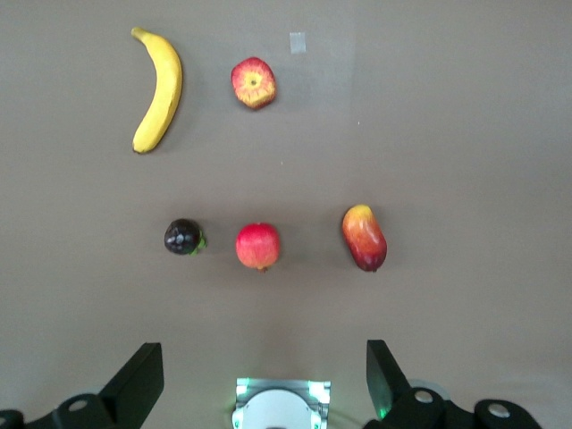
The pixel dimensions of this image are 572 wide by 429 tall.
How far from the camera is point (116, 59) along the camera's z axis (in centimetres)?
55.5

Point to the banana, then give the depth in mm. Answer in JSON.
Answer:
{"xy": [160, 89], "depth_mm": 545}

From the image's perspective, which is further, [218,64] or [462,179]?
[462,179]

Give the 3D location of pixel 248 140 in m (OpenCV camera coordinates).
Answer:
(-0.070, -0.133, 0.592)

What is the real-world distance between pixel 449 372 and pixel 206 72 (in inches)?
29.65

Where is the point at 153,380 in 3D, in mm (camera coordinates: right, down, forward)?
(-57, 68, 143)

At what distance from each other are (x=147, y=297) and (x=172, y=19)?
0.49 metres

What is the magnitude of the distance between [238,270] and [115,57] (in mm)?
415

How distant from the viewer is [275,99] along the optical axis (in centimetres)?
57.4

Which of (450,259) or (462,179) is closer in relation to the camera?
(462,179)

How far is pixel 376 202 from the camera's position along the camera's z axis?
623 millimetres

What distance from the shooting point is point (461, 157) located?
602mm

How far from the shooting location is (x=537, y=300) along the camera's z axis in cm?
68.0

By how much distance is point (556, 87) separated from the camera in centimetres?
57.0

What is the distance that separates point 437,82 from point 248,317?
1.789 feet

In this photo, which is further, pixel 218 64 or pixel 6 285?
pixel 6 285

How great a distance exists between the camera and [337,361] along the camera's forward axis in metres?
0.71

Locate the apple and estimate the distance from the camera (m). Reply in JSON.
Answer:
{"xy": [254, 82], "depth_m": 0.515}

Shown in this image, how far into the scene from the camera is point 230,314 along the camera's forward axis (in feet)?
2.24
